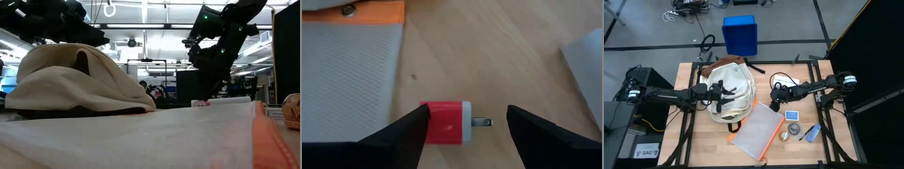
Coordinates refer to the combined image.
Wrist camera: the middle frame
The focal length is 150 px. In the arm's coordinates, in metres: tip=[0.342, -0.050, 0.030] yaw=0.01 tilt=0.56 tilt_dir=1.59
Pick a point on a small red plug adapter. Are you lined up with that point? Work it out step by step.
Small red plug adapter: pixel (444, 122)
Going straight down, the gripper lands at: (467, 111)
Gap right in the picture ≈ -0.016 m
Gap up in the picture ≈ -0.008 m
Picture right, in the arm's axes = (cos(yaw), sin(yaw)) = (cos(0.01), sin(0.01)) = (1.000, 0.010)
Picture up, in the arm's axes = (-sin(yaw), cos(yaw)) = (-0.010, 1.000)
Move = gap right · picture right + gap up · picture up = -0.016 · (1.000, 0.010) + (-0.008) · (-0.010, 1.000) = (-0.016, -0.008) m
New position = tip + move = (0.342, -0.050) + (-0.016, -0.008) = (0.326, -0.058) m
Length of the move = √((-0.016)² + (-0.008)²) = 0.018 m
Lined up (within 0.02 m)? 0.018 < 0.02, so yes
